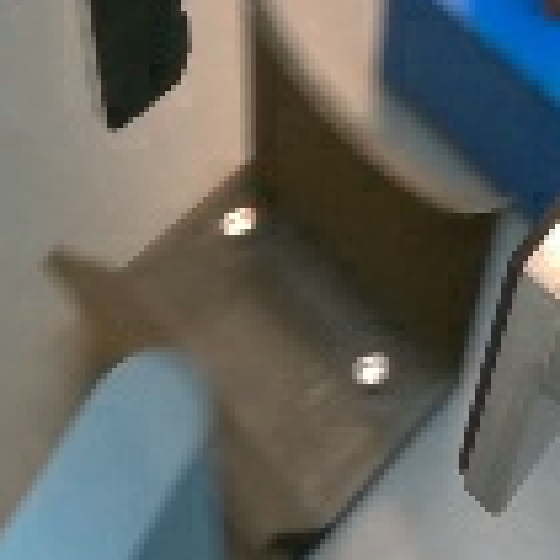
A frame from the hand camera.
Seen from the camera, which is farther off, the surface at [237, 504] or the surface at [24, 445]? the surface at [24, 445]
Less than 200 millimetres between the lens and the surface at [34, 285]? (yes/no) no
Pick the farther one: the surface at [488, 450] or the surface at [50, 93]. the surface at [50, 93]
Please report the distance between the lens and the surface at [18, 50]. ~419 millimetres
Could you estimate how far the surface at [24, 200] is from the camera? ~370 millimetres
